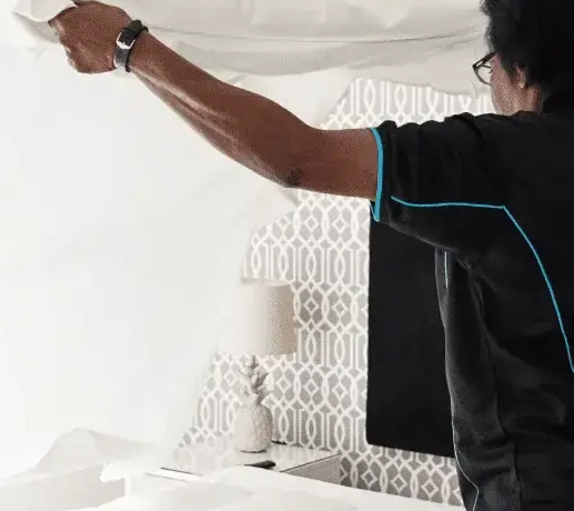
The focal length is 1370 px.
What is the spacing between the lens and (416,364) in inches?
158

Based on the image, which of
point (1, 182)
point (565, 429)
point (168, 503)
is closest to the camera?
point (565, 429)

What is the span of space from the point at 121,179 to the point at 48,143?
16 cm

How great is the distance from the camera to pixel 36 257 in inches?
88.3

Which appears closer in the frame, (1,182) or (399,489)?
(1,182)

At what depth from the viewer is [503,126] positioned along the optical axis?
165cm

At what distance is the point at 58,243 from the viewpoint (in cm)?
227

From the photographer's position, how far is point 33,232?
88.1 inches

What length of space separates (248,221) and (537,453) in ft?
3.08

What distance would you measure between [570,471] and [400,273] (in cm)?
235

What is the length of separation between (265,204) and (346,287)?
5.77ft

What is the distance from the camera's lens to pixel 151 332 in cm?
244

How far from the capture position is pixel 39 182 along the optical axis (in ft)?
7.33

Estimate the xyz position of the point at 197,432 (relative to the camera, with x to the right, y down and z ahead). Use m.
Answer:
(-0.31, 0.61, 4.73)

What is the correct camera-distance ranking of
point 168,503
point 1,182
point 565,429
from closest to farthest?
point 565,429, point 1,182, point 168,503

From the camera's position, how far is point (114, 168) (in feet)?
7.64

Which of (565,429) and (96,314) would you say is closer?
(565,429)

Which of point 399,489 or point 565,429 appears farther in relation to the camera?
point 399,489

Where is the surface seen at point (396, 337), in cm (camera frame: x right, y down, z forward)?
(32, 24, 405)

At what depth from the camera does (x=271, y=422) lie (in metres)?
4.29

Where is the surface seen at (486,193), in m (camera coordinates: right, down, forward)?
(0.24, -0.07, 1.62)

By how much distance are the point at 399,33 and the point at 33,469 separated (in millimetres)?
926

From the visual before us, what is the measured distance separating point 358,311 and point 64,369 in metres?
1.99
